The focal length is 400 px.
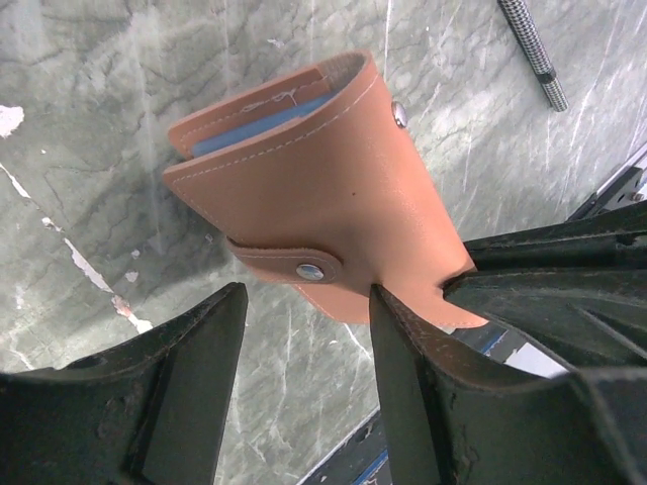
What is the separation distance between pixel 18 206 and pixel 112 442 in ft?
0.285

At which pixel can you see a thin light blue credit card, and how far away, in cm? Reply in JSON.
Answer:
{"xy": [258, 123], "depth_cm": 11.2}

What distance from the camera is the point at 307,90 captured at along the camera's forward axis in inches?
4.03

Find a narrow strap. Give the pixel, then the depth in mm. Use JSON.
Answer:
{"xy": [268, 256], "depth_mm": 132}

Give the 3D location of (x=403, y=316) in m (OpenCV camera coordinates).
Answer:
(0.022, 0.020, 0.108)

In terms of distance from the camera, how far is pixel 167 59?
0.399ft

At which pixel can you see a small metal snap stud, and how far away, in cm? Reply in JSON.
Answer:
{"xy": [310, 271], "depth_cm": 13.3}

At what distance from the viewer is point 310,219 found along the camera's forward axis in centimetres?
11.5

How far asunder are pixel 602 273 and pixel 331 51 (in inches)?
4.78

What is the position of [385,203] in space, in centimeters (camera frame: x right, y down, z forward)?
(1.7, -1.1, 10.5)

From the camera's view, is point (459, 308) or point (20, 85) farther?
point (459, 308)

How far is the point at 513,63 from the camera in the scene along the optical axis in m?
0.229

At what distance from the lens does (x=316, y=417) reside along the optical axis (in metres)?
0.246

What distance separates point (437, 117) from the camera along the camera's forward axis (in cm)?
20.7

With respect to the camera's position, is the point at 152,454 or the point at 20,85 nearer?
the point at 152,454

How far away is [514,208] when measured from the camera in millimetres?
297

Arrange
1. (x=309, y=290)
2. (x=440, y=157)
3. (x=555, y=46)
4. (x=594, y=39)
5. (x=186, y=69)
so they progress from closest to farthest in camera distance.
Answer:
(x=186, y=69) → (x=309, y=290) → (x=440, y=157) → (x=555, y=46) → (x=594, y=39)

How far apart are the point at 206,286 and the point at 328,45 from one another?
107mm

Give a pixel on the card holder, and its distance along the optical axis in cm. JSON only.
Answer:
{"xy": [314, 193], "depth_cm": 10.6}

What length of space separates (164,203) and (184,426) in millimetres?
78

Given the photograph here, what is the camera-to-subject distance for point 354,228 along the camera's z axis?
0.377 ft
